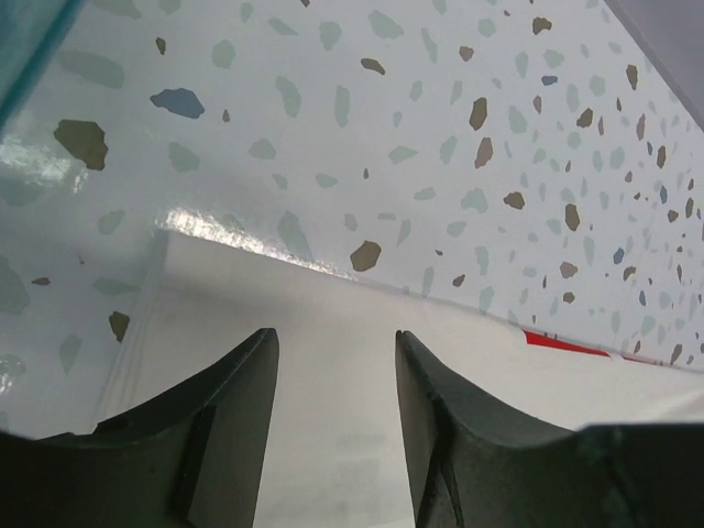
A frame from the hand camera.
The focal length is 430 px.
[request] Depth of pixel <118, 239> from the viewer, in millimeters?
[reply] 166 millimeters
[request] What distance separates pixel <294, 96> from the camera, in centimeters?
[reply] 19.6 centimeters
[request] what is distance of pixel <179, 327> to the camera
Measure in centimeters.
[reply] 18.1 centimeters
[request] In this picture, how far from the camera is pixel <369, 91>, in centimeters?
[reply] 21.5 centimeters
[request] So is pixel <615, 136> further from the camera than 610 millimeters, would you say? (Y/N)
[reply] N
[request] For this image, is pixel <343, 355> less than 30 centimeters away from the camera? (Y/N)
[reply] Y
